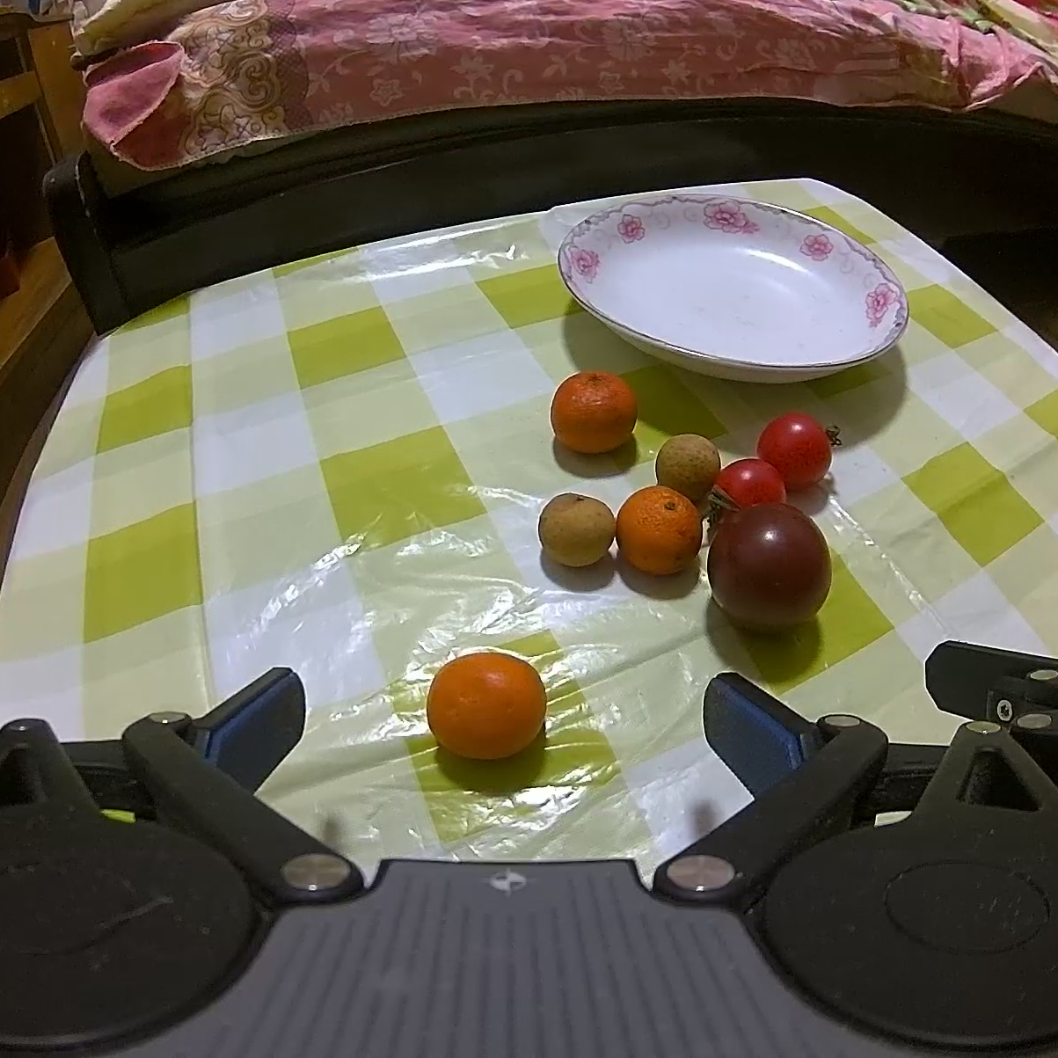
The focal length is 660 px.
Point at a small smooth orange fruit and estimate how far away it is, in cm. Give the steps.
Position in the image: (484, 698)
Edges: (426, 705), (545, 705)
Span in the image = 545 − 426 = 119 px
Actual span ≈ 3.2 cm
Distance = focal length × actual span ÷ span in the image = 660 × 3.2 ÷ 119 = 17.7 cm
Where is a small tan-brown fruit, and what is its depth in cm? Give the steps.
Position in the image: (577, 528)
Edges: (539, 522), (612, 539)
Span in the image = √((612 − 539)² + (539 − 522)²) = 75 px
Actual span ≈ 2.5 cm
Distance = focal length × actual span ÷ span in the image = 660 × 2.5 ÷ 75 = 22.0 cm
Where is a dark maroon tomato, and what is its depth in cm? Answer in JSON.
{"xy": [767, 564], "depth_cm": 18.1}
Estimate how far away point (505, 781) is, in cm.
17.5
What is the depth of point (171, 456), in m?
0.274
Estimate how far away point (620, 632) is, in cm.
20.7
